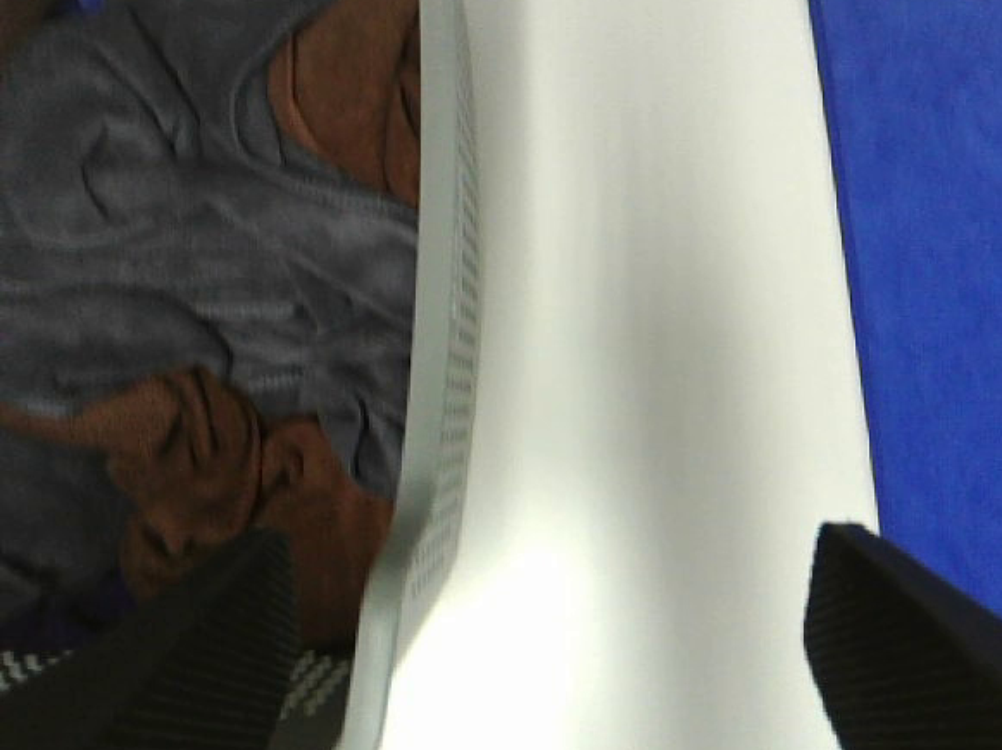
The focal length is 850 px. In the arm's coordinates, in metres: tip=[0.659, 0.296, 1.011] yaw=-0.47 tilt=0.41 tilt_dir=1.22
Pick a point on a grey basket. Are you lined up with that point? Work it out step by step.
Grey basket: pixel (433, 333)
Spot straight below the gripper: (564, 457)
Error right in the image ≈ -0.038 m
Error up in the image ≈ 0.046 m
Image right, in the arm's axes = (cos(yaw), sin(yaw)) = (cos(-0.47), sin(-0.47)) = (0.892, -0.453)
Image up, in the arm's axes = (-sin(yaw), cos(yaw)) = (0.453, 0.892)
Move = error right × image right + error up × image up = -0.038 × (0.892, -0.453) + 0.046 × (0.453, 0.892) = (-0.013, 0.058) m
New position = tip + move = (0.659, 0.296) + (-0.013, 0.058) = (0.646, 0.354) m
Distance to move = √((-0.013)² + 0.058²) = 0.059 m
Lined up (within 0.02 m)? 0.059 ≥ 0.02, so no
